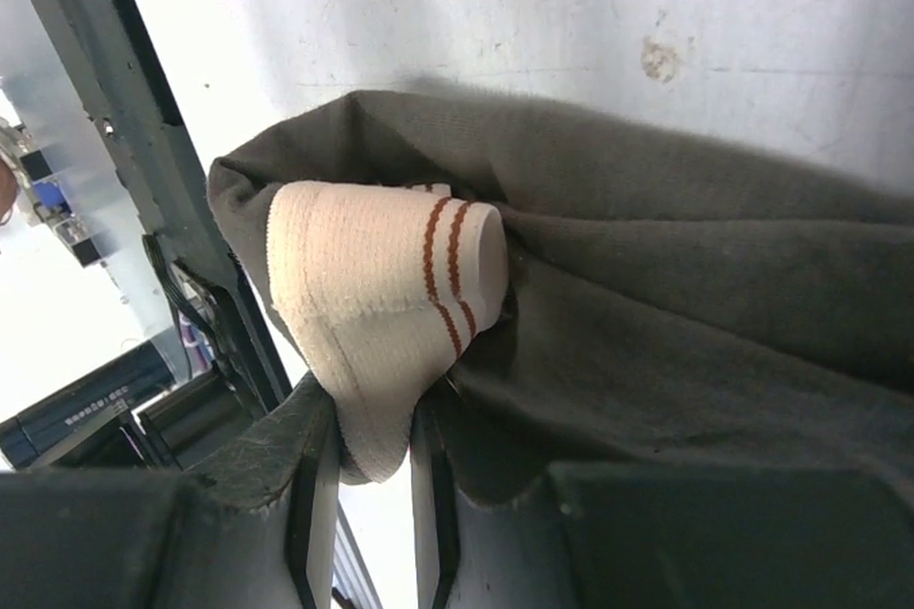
(1) I need to line up with the cloth at <729, 328>. How far sideways? Roughly is fine.
Solution: right 5 centimeters
